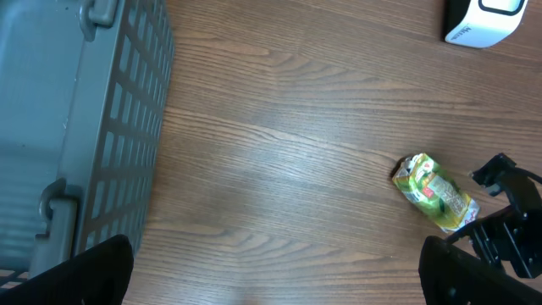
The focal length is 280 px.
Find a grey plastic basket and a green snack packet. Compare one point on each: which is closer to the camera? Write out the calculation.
Grey plastic basket: at (85, 64), depth ≈ 17.2 cm
Green snack packet: at (428, 186), depth ≈ 40.5 cm
Compare the depths: 17.2 < 40.5
Closer to the camera: grey plastic basket
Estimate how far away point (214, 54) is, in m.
0.423
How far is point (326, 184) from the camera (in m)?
0.430
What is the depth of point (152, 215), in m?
0.400
